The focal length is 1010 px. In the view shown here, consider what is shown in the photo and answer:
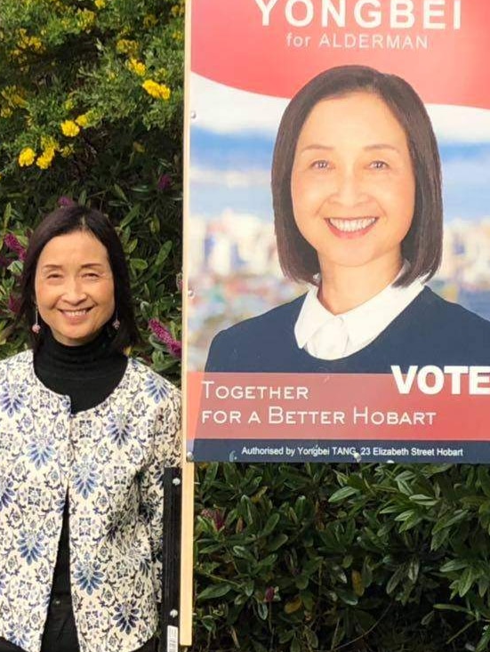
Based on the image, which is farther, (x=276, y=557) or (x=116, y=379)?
(x=276, y=557)

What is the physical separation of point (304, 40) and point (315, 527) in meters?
1.98

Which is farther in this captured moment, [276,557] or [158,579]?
[276,557]

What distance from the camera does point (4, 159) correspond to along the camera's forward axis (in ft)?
15.7

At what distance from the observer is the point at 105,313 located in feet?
9.08

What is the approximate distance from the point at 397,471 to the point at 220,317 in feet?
4.23

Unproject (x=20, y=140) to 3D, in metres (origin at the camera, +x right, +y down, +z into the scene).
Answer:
(-0.91, -0.75, 4.13)

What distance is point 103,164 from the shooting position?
4.68 m

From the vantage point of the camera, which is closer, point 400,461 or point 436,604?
point 400,461

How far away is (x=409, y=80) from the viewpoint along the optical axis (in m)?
2.70

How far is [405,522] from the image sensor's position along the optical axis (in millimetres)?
3547

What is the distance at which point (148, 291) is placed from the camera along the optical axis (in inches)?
172

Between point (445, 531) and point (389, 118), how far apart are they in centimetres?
153

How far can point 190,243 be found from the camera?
2.68 m

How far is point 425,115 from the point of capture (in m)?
2.70

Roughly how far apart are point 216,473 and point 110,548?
1234 millimetres

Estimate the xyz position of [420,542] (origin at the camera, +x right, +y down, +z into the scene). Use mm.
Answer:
(684, 843, 3911)

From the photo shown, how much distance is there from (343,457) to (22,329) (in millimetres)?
1979

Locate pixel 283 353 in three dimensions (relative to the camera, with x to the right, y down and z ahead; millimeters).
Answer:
(103, 74, 2704)

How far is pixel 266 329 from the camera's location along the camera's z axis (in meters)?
2.71

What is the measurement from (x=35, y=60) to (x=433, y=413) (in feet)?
8.47
